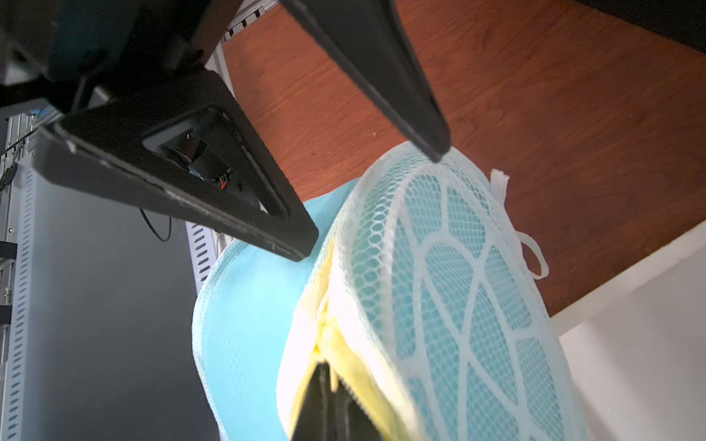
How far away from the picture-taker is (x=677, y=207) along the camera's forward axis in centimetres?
28.5

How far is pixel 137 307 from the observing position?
0.42 m

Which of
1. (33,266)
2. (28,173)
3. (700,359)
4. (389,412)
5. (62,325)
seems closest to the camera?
(389,412)

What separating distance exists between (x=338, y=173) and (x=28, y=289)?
0.56 m

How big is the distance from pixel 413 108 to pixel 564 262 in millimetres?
292

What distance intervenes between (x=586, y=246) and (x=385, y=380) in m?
0.30

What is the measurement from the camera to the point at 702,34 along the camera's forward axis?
293mm

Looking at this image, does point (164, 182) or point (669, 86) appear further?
point (669, 86)

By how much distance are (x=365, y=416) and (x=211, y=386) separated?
3.54 inches

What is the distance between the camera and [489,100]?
0.35 metres

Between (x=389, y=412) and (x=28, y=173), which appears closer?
(x=389, y=412)

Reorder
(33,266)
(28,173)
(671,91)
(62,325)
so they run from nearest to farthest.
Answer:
1. (671,91)
2. (62,325)
3. (33,266)
4. (28,173)

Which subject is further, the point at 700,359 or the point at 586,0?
the point at 586,0

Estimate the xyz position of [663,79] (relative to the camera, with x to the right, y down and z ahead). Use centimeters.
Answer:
(29.5, -12.6, 31.0)

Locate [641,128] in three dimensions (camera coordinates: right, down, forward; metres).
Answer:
(0.270, -0.082, 0.306)

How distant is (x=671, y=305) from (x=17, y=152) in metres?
1.02

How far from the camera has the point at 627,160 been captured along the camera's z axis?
30.3cm

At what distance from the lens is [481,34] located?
0.37 meters

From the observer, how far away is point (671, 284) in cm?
27.2

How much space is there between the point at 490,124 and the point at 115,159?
0.35m

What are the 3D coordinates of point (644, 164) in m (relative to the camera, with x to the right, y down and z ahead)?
(0.264, -0.049, 0.299)

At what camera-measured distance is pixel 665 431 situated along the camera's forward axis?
25.6 cm

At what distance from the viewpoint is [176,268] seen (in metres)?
0.42
